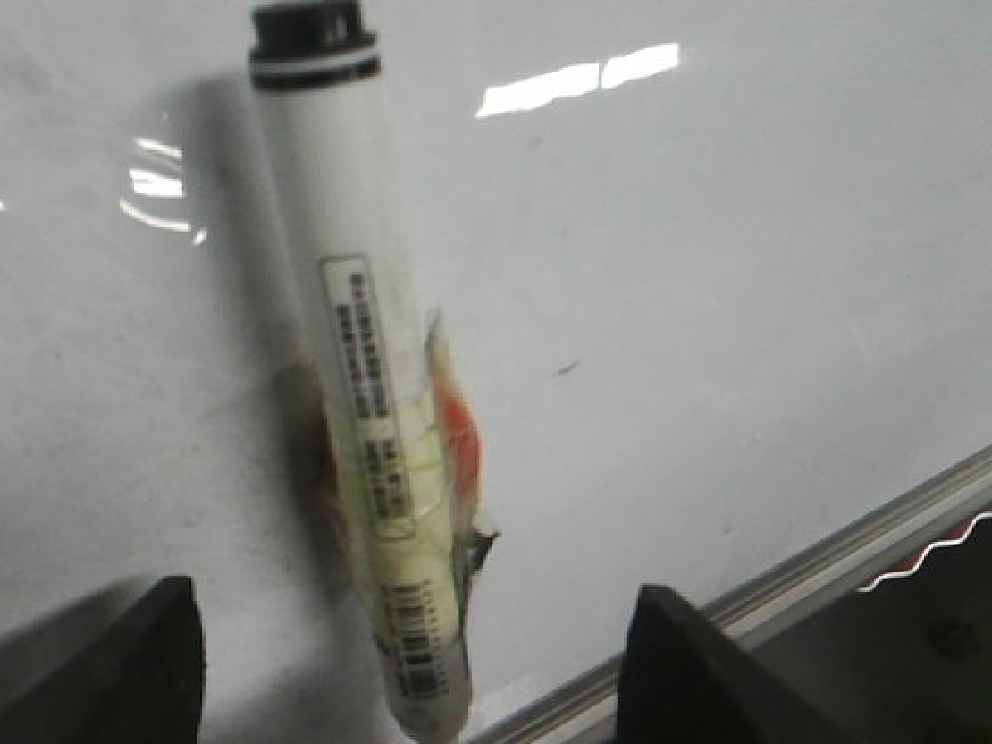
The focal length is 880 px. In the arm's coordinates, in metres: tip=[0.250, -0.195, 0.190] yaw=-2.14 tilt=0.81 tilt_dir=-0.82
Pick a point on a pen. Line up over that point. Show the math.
Pen: pixel (358, 358)
Where the gripper would land: (329, 687)
Error right in the picture: about -0.012 m (as if seen from straight overhead; perspective puts the point's pixel right of the landing spot)
Error up in the picture: about 0.035 m
Picture right, in the arm's axes = (cos(yaw), sin(yaw)) = (cos(-2.14), sin(-2.14)) = (-0.539, -0.842)
Picture up, in the arm's axes = (-sin(yaw), cos(yaw)) = (0.842, -0.539)
Move = error right * picture right + error up * picture up = -0.012 * (-0.539, -0.842) + 0.035 * (0.842, -0.539) = (0.036, -0.009) m
New position = tip + move = (0.250, -0.195) + (0.036, -0.009) = (0.286, -0.204) m
Length of the move = sqrt(0.036^2 + (-0.009)^2) = 0.037 m
Lined up to begin with (within 0.02 m)? 0.037 >= 0.02, so no
